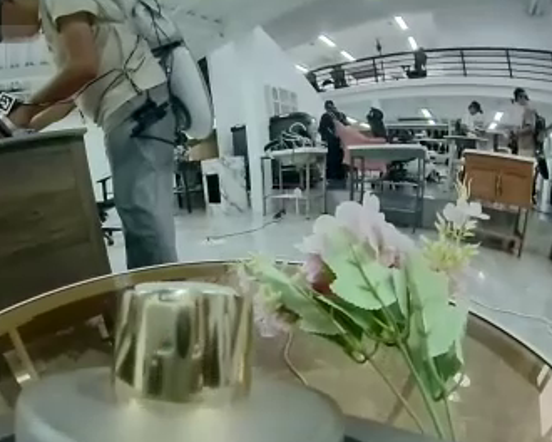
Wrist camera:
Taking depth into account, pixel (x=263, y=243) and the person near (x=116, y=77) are 147.4 cm apart.
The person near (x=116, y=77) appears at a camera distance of 72.4 cm.
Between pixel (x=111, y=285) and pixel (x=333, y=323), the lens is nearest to pixel (x=333, y=323).
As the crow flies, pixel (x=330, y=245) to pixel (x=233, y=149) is 385.0 cm.
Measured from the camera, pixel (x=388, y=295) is 14.7 cm away.
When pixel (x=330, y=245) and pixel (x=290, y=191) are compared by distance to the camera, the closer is pixel (x=330, y=245).
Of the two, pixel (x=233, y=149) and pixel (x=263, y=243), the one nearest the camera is pixel (x=263, y=243).
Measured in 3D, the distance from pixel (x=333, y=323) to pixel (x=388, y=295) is 3.6 cm.
